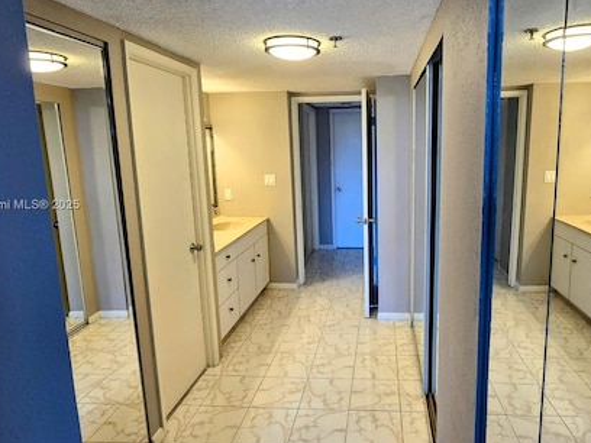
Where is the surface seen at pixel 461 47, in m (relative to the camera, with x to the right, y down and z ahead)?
(0.53, -0.56, 1.08)

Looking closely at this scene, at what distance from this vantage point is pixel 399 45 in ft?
6.77

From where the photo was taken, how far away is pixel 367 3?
1470mm

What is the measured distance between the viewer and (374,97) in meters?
3.42

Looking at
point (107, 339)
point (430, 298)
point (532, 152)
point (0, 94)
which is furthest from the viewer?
point (430, 298)

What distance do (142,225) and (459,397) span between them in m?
1.74

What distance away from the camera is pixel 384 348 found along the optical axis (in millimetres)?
2958

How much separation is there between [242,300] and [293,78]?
2.05 m

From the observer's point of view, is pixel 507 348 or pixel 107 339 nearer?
pixel 507 348

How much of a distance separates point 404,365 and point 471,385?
1747 millimetres

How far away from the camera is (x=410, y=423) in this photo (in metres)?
2.14

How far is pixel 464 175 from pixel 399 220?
2111mm

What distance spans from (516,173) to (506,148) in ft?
0.25

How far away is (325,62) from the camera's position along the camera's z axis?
2.57 m

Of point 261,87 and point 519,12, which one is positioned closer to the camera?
point 519,12

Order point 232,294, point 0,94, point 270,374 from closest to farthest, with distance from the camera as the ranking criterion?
point 0,94, point 270,374, point 232,294

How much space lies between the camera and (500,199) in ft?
2.91

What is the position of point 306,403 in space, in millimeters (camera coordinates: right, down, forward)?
(96, 1145, 2418)

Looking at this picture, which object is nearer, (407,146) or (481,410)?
(481,410)

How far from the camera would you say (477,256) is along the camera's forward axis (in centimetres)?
98

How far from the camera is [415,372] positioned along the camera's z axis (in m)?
2.60

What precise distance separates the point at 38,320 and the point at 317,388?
2094mm

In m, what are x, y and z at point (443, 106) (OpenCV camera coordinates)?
(0.65, -0.50, 1.49)
